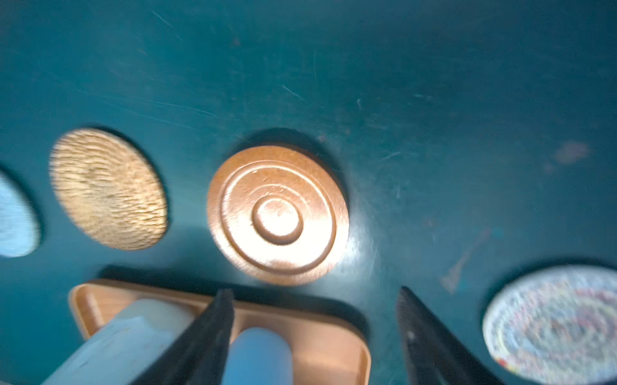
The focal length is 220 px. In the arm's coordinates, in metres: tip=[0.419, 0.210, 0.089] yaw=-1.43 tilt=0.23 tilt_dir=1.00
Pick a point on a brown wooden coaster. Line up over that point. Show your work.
Brown wooden coaster: pixel (108, 187)
Where the gripper would land: (324, 222)
Error right in the image ≈ -0.186 m
Error up in the image ≈ 0.012 m
Image right, in the arm's axes = (cos(yaw), sin(yaw)) = (cos(-1.43), sin(-1.43)) = (0.140, -0.990)
Image up, in the arm's axes = (-sin(yaw), cos(yaw)) = (0.990, 0.140)
Move = error right × image right + error up × image up = -0.186 × (0.140, -0.990) + 0.012 × (0.990, 0.140) = (-0.014, 0.186) m
New position = tip + move = (0.419, 0.210) + (-0.014, 0.186) = (0.405, 0.396) m
Distance to move = √((-0.014)² + 0.186²) = 0.187 m
Lined up before the move (within 0.02 m)? 0.187 ≥ 0.02, so no
